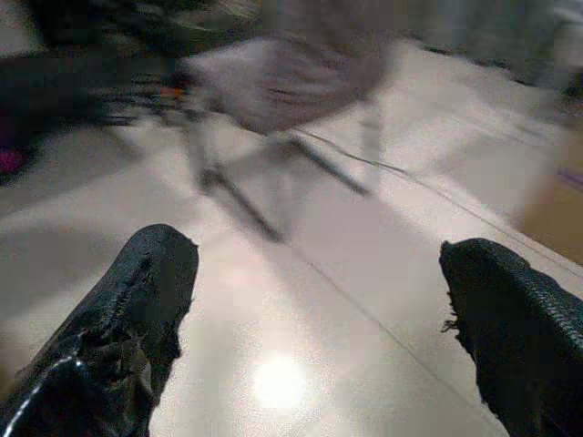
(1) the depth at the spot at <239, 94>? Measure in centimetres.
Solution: 80.3 centimetres
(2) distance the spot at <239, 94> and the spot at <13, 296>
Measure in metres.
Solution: 0.720 metres
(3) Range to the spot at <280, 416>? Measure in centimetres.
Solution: 70.9 centimetres
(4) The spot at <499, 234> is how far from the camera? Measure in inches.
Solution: 39.2 inches
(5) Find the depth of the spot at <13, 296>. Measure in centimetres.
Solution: 87.8 centimetres
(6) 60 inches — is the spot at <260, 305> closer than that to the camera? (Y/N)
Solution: Y
